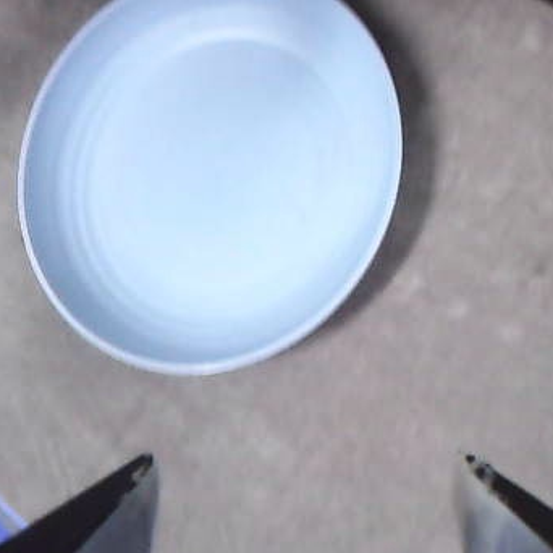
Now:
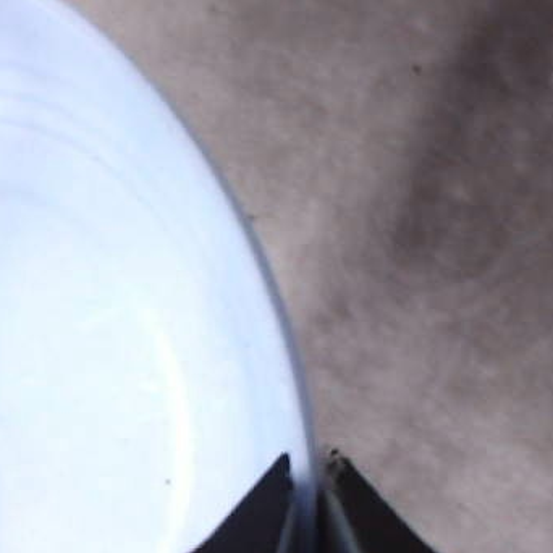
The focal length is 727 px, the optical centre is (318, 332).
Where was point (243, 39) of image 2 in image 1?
out of view
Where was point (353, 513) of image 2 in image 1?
on the gripper
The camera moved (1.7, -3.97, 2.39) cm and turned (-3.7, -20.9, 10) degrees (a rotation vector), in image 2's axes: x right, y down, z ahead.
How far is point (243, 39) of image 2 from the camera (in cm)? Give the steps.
Same point in image 1: out of view, so can't triangulate
Depth by eye ≈ 40.6 cm
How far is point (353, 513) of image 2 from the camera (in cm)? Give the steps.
Same point in image 1: it moves with the camera, so can't triangulate
Depth by eye ≈ 10.5 cm
